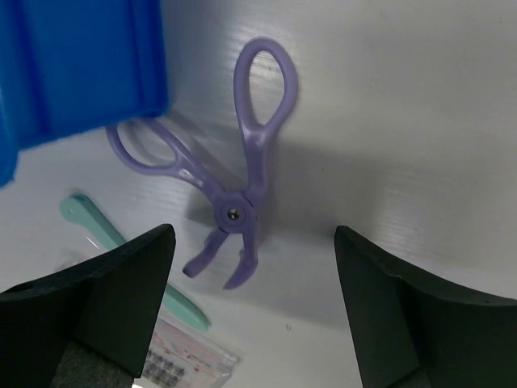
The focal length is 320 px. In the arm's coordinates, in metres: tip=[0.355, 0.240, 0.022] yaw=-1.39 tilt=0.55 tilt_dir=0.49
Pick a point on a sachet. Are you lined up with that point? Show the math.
Sachet: at (187, 356)
Going straight down, the gripper lands at: (253, 232)
Gap right in the picture ≈ -0.044 m
Gap up in the picture ≈ -0.095 m
Picture right, in the arm's axes = (cos(yaw), sin(yaw)) = (cos(-1.39), sin(-1.39)) = (0.180, -0.984)
Picture up, in the arm's axes = (-sin(yaw), cos(yaw)) = (0.984, 0.180)
Move = gap right · picture right + gap up · picture up = -0.044 · (0.180, -0.984) + (-0.095) · (0.984, 0.180) = (-0.101, 0.026) m
Target = tip + move = (0.355, 0.240) + (-0.101, 0.026) = (0.254, 0.266) m
Distance to move = √((-0.101)² + 0.026²) = 0.104 m
Lined up (within 0.02 m)? 0.104 ≥ 0.02, so no
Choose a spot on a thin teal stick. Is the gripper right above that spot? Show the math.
Thin teal stick: at (98, 224)
Going straight down, the gripper lands at: (253, 232)
Gap right in the picture ≈ -0.084 m
Gap up in the picture ≈ -0.005 m, after correcting for the viewing angle (in raw pixels, the point is above the landing spot)
Picture right, in the arm's axes = (cos(yaw), sin(yaw)) = (cos(-1.39), sin(-1.39)) = (0.180, -0.984)
Picture up, in the arm's axes = (-sin(yaw), cos(yaw)) = (0.984, 0.180)
Move = gap right · picture right + gap up · picture up = -0.084 · (0.180, -0.984) + (-0.005) · (0.984, 0.180) = (-0.020, 0.082) m
Target = tip + move = (0.355, 0.240) + (-0.020, 0.082) = (0.335, 0.322) m
Distance to move = √((-0.020)² + 0.082²) = 0.084 m
Lined up (within 0.02 m)? 0.084 ≥ 0.02, so no
